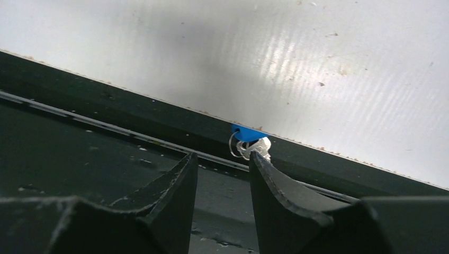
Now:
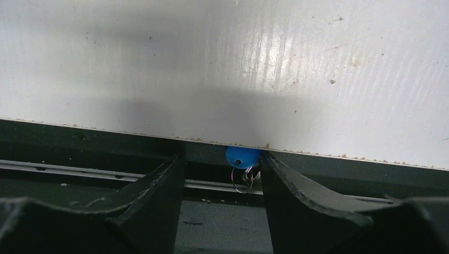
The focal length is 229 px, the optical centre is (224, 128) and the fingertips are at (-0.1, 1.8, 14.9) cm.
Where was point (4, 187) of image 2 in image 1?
[42, 124]
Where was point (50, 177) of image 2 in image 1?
[78, 123]
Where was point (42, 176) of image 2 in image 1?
[72, 121]
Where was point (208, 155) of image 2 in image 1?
[210, 129]
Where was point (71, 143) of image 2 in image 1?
[99, 99]
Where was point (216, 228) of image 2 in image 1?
[206, 192]
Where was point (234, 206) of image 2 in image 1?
[224, 175]
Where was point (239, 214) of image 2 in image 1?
[227, 184]
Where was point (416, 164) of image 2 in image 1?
[381, 167]
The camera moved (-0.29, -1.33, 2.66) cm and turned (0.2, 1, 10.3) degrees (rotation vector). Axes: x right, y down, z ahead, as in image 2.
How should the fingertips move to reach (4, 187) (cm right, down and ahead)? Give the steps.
In image 1: (42, 124)
Lens distortion: small
With the camera's turn undone = (42, 124) rotated by (-0.2, -1, -10.3) degrees = (38, 158)
Parallax in x = 38 - 4 = 34 px
Pixels from centre = 38 - 224 = -186 px
Depth = (focal length · move right - pixels from centre · move ahead) / parallax = (229 · (-0.29) - (-186) · 2.66) / 34 = (-66.41 - (-494.76)) / 34 = 428.35 / 34 = 12.6 cm
Right of the camera = (x - centre x) · depth / focal length = (4 - 224) · 12.6 / 229 = -12.1 cm
Down from the camera = (y - centre y) · depth / focal length = (187 - 128) · 12.6 / 229 = 3.2 cm
From the fingertips = (right, down, depth) - fingertips = (-12.1, 3.2, 12.6) - (-0.1, 1.8, 14.9) = (-12.0, 1.4, -2.3) cm
Is that point where the fingertips would close? no
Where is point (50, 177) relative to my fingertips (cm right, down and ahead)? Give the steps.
In image 1: (78, 123)
Lens distortion: small
With the camera's turn undone = (78, 123) rotated by (-0.2, -1, -10.3) degrees = (74, 151)
Parallax in y = 151 - 177 = -26 px
Pixels from centre = 151 - 128 = 23 px
Depth = (focal length · move down - pixels from centre · move ahead) / parallax = (229 · (-1.33) - 23 · 2.66) / (-26) = (-304.57 - 61.18) / (-26) = -365.75 / (-26) = 14.1 cm
Right of the camera ≈ -10.9 cm
Down from the camera ≈ 3.0 cm
From the fingertips = (right, down, depth) - fingertips = (-10.9, 3.0, 14.1) - (-0.1, 1.8, 14.9) = (-10.8, 1.2, -0.8) cm
Is that point where the fingertips would close? no
